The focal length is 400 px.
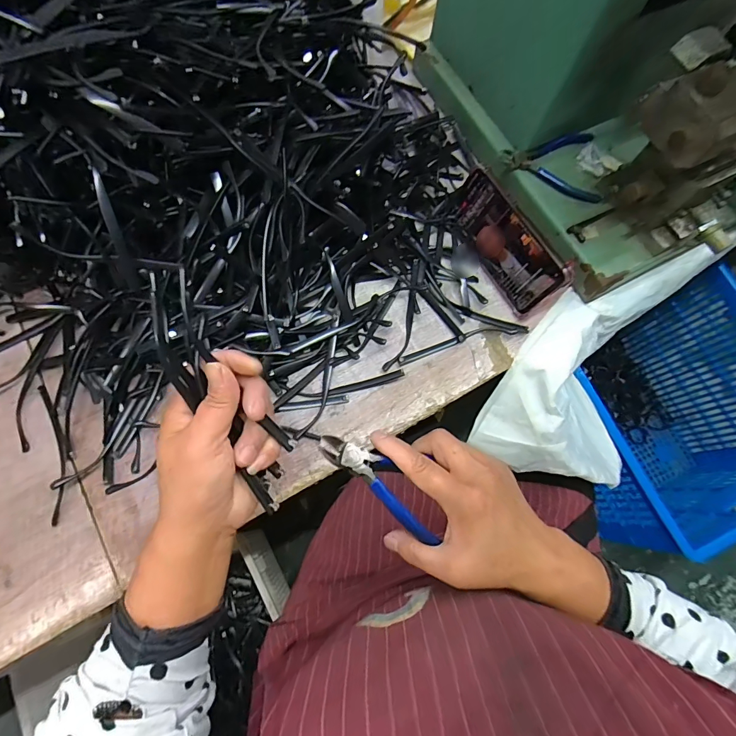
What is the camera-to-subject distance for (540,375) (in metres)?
0.450

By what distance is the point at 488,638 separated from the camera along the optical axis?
0.770 ft

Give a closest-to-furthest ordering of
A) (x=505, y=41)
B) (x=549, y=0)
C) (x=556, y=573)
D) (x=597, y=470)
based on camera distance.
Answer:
(x=556, y=573) → (x=549, y=0) → (x=505, y=41) → (x=597, y=470)

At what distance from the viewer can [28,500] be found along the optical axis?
37.9 centimetres

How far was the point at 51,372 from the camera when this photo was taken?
0.418 meters

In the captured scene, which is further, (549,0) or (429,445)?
(549,0)

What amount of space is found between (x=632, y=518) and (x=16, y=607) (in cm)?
100.6

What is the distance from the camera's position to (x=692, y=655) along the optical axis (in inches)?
10.33

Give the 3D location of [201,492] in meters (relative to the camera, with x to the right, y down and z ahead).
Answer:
(-0.098, 0.073, 0.234)

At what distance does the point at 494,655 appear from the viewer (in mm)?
224

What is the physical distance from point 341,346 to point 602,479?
405 mm

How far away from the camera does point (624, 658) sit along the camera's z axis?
212 millimetres

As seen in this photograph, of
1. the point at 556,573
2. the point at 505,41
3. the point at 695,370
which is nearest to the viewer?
the point at 556,573

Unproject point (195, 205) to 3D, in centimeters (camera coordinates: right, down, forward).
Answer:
(-16.2, -15.2, 37.4)

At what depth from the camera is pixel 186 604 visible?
23.8 cm

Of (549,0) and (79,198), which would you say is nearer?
(79,198)

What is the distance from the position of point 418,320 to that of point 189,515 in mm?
312

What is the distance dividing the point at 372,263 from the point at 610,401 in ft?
3.599

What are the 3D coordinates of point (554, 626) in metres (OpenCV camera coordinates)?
(0.108, 0.150, 0.230)

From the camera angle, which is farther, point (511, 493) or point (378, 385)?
point (378, 385)

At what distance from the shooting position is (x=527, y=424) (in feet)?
1.522

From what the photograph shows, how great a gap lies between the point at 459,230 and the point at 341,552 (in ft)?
1.336

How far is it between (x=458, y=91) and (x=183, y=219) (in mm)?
395
